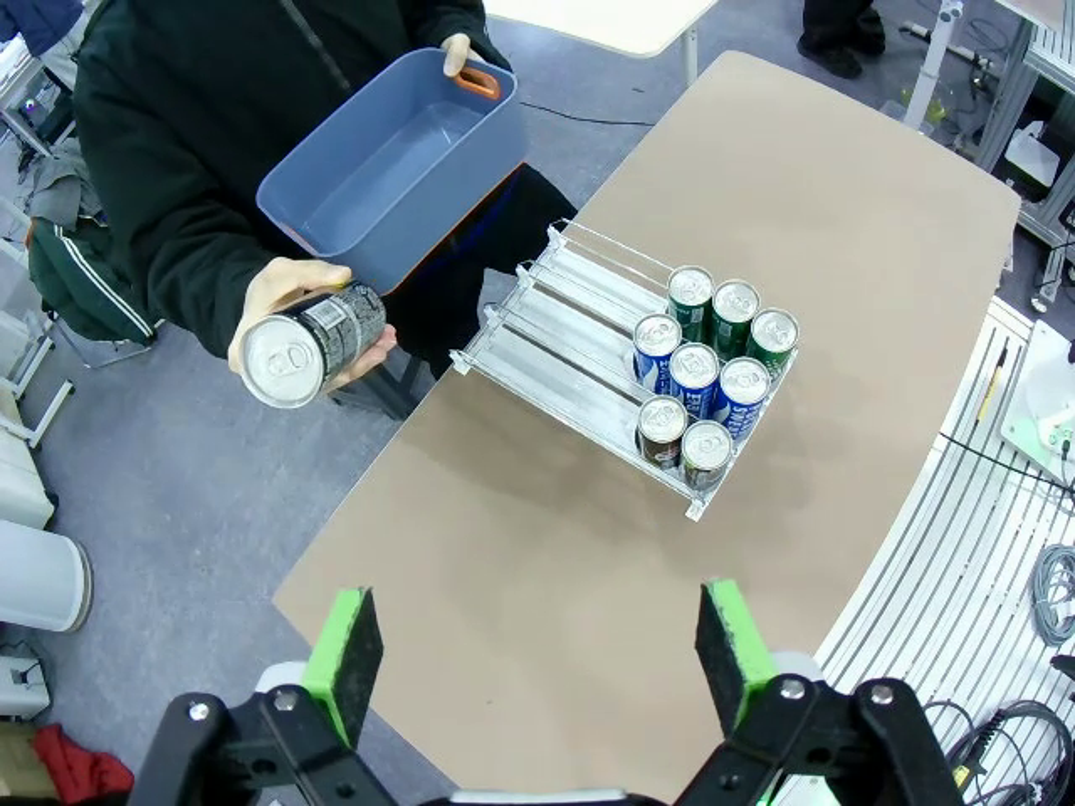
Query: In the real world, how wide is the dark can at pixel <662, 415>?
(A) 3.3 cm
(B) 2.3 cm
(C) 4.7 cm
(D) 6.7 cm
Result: C
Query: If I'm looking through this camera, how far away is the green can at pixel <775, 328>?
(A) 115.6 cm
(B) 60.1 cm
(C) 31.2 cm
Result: B
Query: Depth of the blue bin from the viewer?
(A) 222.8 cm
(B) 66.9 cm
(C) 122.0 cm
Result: B
